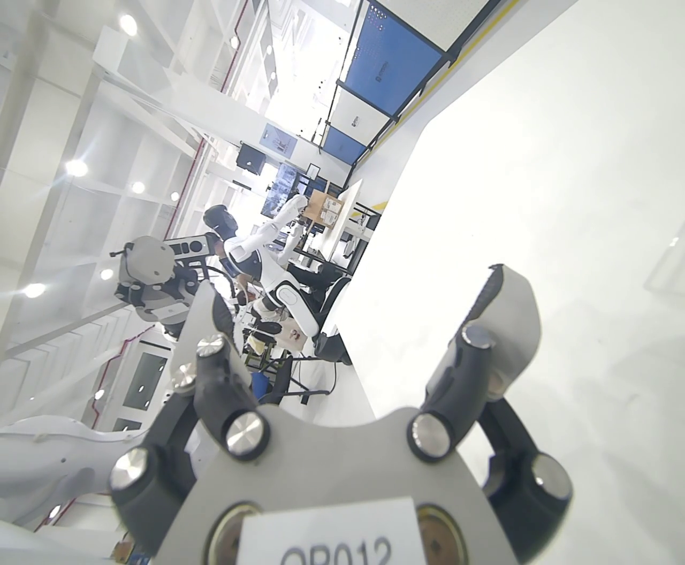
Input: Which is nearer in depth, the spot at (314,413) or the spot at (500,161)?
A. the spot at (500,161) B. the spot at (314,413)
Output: A. the spot at (500,161)
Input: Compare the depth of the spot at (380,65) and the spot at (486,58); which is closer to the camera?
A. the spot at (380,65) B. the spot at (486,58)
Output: B. the spot at (486,58)
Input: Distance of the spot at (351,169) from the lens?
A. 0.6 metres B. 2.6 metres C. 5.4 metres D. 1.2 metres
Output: C. 5.4 metres
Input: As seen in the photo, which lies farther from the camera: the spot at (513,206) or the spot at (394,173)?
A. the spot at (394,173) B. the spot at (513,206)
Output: A. the spot at (394,173)
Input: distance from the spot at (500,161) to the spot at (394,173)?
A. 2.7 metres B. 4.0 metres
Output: A. 2.7 metres
